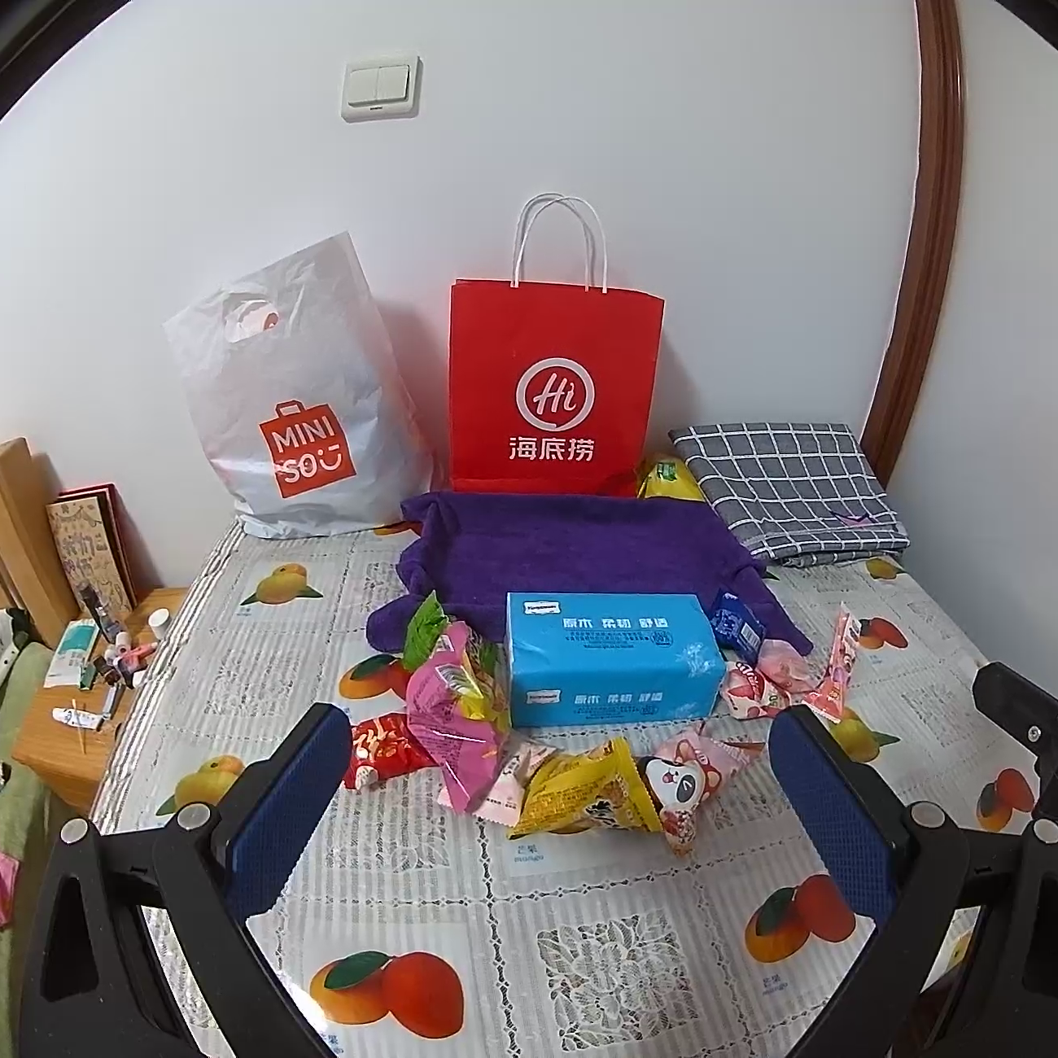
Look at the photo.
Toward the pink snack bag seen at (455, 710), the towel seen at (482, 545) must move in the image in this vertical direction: down.
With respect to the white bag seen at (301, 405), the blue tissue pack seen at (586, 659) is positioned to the right in the frame.
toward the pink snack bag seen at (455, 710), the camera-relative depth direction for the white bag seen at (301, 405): closer
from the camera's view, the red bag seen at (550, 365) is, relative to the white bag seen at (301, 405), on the right.
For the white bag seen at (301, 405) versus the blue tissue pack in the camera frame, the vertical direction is up.
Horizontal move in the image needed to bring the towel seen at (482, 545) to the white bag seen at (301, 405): left.
